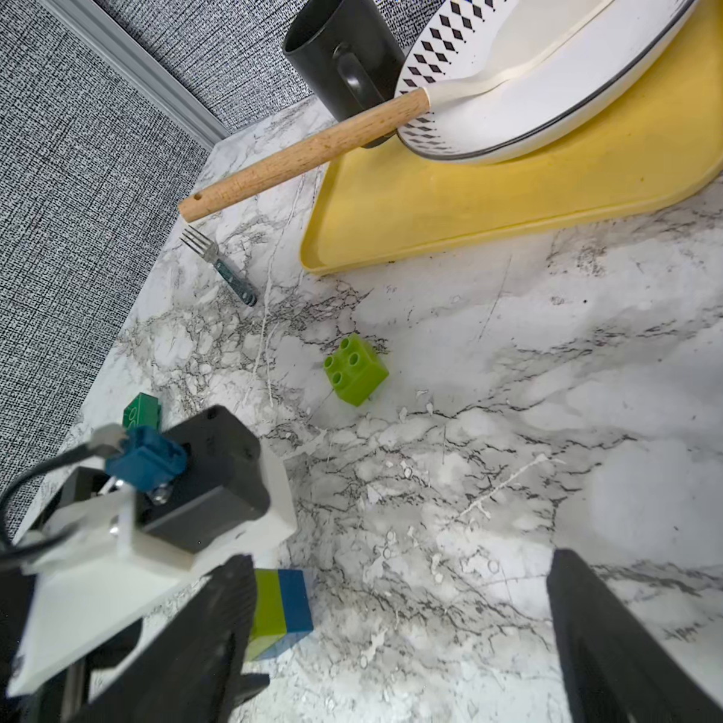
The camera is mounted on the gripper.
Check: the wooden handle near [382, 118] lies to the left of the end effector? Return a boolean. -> True
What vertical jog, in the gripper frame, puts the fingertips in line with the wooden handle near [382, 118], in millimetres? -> 96 millimetres up.
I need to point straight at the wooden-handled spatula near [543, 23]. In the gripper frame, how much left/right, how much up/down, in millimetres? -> 101 millimetres right, 153 millimetres up.
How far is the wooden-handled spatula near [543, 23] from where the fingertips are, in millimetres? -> 345 millimetres.
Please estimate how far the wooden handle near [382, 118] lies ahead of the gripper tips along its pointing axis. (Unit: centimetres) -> 25.8 centimetres.
